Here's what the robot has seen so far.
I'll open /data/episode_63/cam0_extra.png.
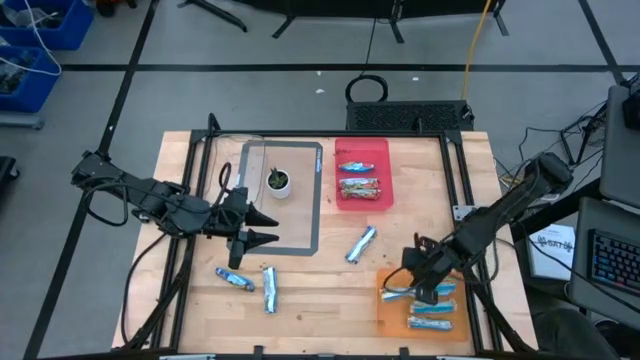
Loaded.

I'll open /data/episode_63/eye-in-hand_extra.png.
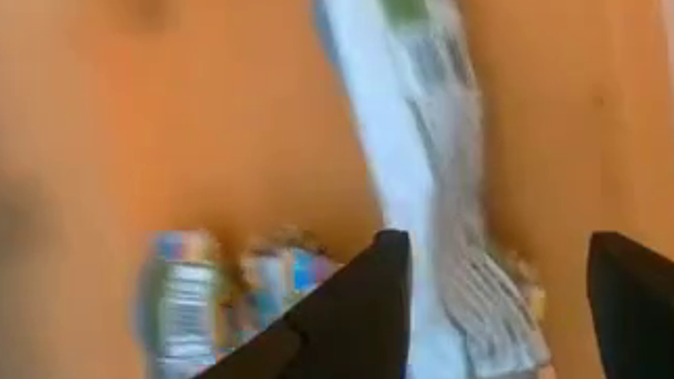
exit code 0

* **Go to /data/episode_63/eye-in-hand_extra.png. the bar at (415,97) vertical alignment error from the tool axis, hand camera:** Up 10 millimeters
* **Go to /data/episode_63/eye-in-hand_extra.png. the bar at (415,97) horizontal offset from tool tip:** Left 15 millimeters
